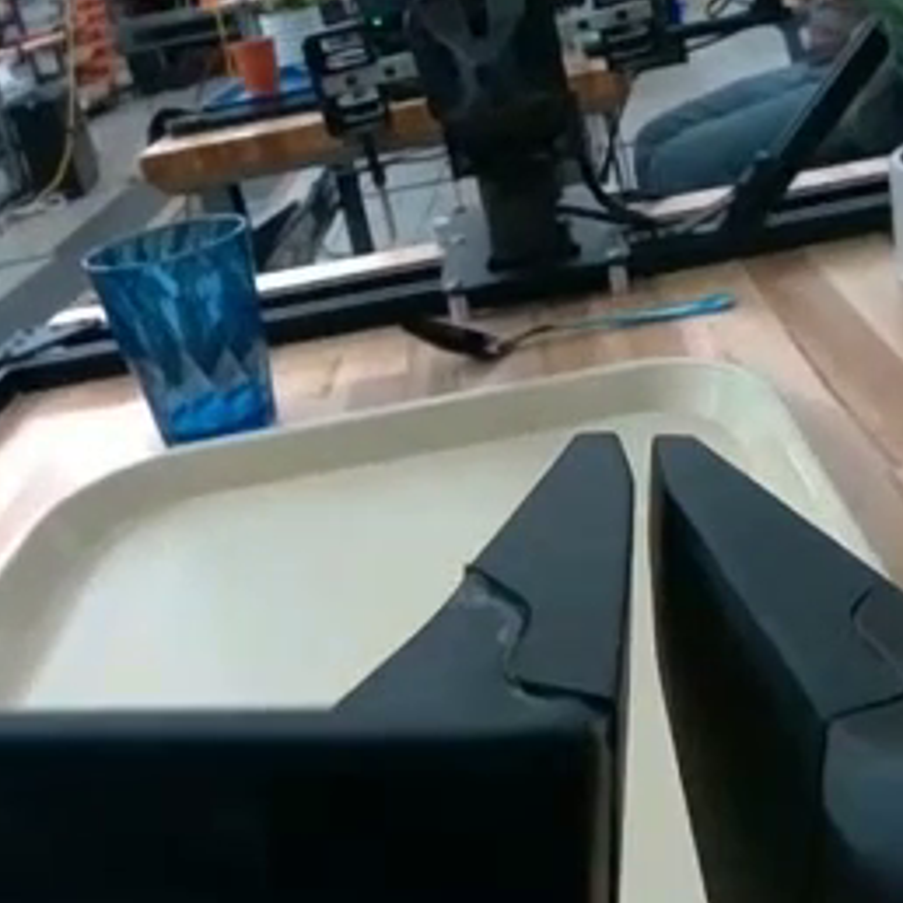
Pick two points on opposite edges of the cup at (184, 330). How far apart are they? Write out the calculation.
Real size ≈ 7.1 cm
Edges: (121, 345), (257, 315)
Size in pixels = √((257 − 121)² + (345 − 315)²) = 139 px
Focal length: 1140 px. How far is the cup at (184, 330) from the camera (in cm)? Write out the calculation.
Depth = focal length × real size ÷ size in pixels = 1140 × 7.1 ÷ 139 = 58.2 cm
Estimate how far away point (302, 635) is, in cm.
43.8
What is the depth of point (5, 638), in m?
0.463
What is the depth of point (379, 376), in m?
0.682
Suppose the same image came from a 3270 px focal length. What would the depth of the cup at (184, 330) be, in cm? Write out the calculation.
Depth = focal length × real size ÷ size in pixels = 3270 × 7.1 ÷ 139 = 167.0 cm
